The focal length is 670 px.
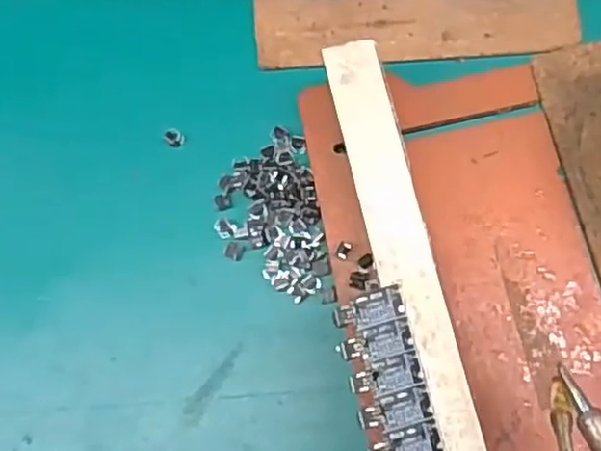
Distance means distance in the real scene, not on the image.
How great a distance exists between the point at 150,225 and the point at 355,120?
0.323 feet

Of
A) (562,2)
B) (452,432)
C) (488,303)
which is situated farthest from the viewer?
(562,2)

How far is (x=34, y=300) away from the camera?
0.289 meters

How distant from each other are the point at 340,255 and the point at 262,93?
81mm

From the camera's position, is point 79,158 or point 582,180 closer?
point 582,180

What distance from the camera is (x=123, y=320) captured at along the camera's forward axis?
28.1cm

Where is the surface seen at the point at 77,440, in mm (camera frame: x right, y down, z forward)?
(-80, 78, 273)

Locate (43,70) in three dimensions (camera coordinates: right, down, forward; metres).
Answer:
(-0.110, -0.069, 0.309)

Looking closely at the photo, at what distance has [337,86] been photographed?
24.9cm

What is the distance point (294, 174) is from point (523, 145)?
9.6 cm

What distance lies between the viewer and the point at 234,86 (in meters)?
0.296

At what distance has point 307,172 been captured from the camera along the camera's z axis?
279mm

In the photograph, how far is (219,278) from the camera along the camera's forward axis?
278 mm

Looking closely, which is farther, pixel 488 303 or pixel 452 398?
pixel 488 303

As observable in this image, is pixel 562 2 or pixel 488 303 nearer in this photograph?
pixel 488 303

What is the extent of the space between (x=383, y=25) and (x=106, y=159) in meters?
0.132

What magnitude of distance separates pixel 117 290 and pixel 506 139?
169mm

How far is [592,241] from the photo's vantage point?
10.26 inches

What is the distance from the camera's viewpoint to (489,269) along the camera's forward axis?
0.259 m

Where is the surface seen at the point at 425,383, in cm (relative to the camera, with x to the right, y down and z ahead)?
(4.1, 5.1, 22.2)

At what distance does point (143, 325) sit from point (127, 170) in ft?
0.213

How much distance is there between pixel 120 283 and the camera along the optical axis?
285 mm

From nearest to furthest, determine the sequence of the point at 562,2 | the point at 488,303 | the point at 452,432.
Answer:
the point at 452,432, the point at 488,303, the point at 562,2
